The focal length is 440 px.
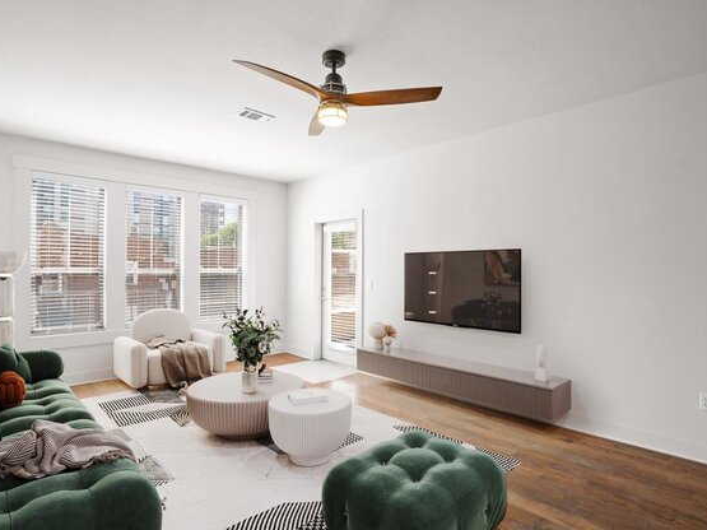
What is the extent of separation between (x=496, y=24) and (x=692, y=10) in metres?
1.05

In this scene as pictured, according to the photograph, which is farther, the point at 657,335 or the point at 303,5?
the point at 657,335

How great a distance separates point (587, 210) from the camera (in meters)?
3.73

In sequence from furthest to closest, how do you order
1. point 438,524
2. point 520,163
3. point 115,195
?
point 115,195 → point 520,163 → point 438,524

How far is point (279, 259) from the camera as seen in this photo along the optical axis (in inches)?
280

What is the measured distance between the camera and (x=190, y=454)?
3.13m

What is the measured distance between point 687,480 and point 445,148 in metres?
3.58

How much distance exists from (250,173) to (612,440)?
548cm

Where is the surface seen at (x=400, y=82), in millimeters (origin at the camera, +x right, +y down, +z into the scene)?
(358, -1384, 3294)

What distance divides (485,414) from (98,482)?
329 cm

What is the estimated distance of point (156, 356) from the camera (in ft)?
15.6

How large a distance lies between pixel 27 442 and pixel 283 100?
2920 millimetres

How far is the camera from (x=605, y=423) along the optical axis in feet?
11.7

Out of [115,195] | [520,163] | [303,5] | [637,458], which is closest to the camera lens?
[303,5]

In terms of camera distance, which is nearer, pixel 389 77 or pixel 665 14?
pixel 665 14

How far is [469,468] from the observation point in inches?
78.2

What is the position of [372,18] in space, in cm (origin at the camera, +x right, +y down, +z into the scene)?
(11, -140, 248)

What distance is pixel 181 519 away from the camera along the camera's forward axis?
2339mm

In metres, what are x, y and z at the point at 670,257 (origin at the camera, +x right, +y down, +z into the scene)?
(2.40, -0.05, 3.28)

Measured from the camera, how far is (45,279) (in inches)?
198

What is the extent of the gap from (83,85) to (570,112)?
4066 millimetres

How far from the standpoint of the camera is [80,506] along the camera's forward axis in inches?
61.4

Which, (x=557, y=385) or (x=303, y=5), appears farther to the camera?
(x=557, y=385)
